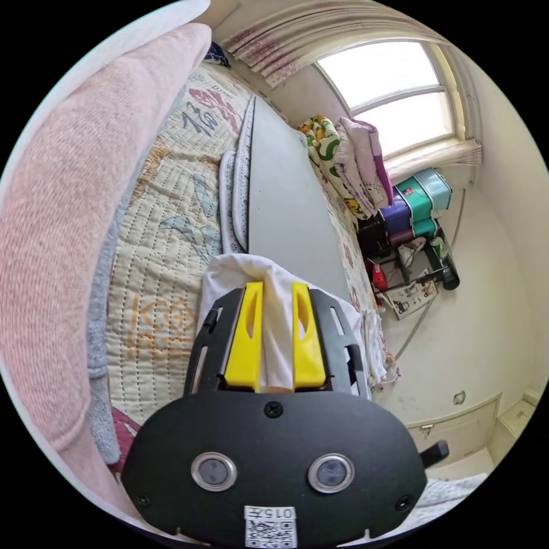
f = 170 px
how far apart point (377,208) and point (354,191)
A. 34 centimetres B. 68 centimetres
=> A. 34 centimetres
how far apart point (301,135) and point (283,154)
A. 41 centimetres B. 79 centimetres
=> B. 79 centimetres
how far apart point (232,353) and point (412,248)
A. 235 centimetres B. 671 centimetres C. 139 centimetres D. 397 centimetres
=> A. 235 centimetres
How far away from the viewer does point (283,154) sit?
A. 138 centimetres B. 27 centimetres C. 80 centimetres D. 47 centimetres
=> D. 47 centimetres
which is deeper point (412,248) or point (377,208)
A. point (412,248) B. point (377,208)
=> A. point (412,248)
